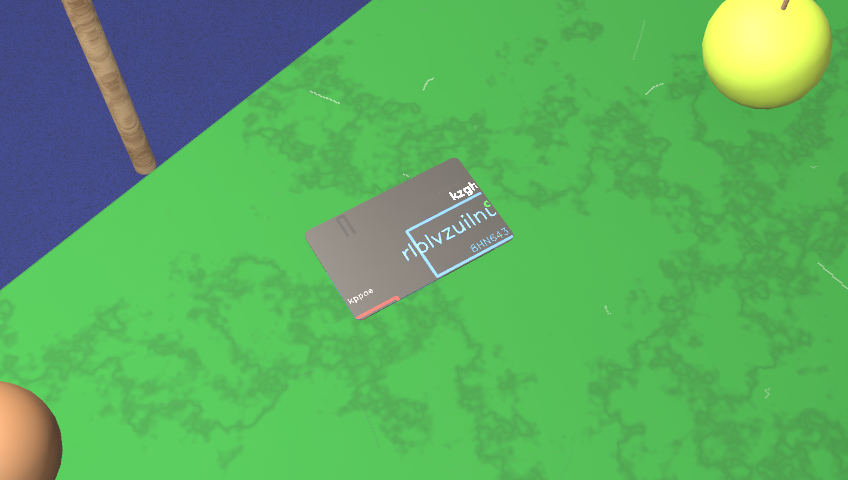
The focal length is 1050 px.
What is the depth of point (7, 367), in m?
0.467
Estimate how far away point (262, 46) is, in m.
1.437
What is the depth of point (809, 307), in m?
0.482
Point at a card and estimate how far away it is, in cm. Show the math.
Pixel: (407, 237)
Endpoints: (330, 278), (485, 195)
Size in the image = sqrt((485 - 330)**2 + (278 - 195)**2) = 176 px
Real size ~ 8.6 cm
Distance from the camera = focal length * real size / size in the image = 1050 * 8.6 / 176 = 51.3 cm
